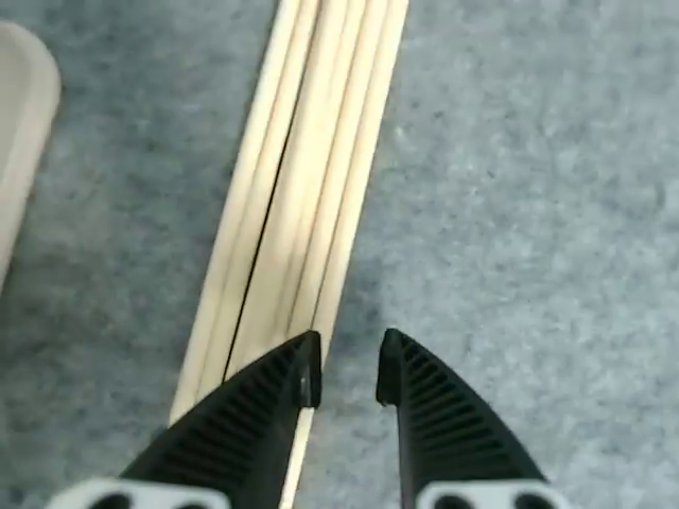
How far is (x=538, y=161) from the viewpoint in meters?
0.129

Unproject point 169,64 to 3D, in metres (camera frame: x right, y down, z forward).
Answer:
(-0.050, -0.053, 0.132)

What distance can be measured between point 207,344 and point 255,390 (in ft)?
0.112

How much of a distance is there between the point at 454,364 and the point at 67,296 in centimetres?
10.7

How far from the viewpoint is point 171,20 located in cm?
13.2

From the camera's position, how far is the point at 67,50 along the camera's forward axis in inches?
5.24

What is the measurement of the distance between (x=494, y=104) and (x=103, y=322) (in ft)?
0.399

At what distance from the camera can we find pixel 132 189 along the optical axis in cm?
13.2

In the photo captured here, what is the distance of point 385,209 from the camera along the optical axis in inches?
5.10

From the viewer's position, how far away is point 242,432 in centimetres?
8.9

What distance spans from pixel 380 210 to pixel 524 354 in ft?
0.179

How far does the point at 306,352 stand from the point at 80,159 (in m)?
0.083

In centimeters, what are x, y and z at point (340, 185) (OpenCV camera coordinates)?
(-0.3, -1.9, 12.8)

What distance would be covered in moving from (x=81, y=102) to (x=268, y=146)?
5.4cm

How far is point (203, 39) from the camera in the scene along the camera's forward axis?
132mm

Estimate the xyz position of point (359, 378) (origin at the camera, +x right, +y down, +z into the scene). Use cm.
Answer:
(0.2, 3.3, 12.8)

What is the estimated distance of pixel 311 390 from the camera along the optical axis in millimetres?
114

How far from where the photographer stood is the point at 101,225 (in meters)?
0.132
